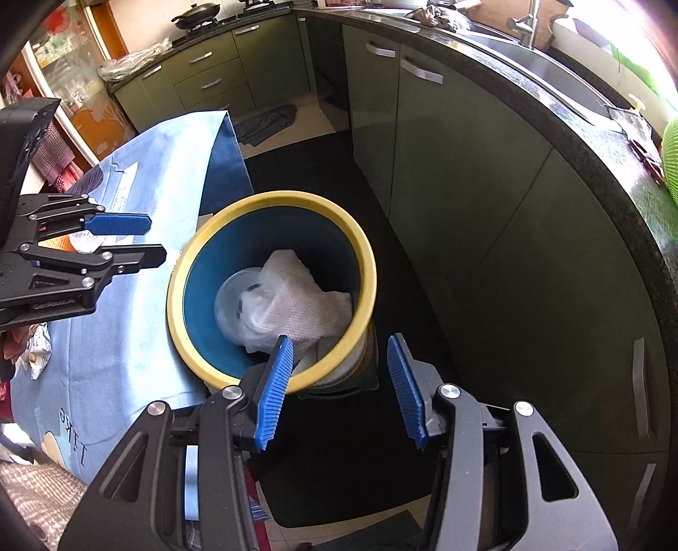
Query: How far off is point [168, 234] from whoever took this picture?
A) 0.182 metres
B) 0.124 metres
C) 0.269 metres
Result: C
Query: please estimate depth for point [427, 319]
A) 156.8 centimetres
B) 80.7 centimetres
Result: B
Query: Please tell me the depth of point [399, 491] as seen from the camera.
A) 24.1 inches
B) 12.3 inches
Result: A
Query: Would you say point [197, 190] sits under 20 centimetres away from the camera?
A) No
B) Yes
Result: A
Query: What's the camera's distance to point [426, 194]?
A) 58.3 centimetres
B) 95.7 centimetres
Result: A
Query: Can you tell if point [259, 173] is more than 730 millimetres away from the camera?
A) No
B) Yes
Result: B
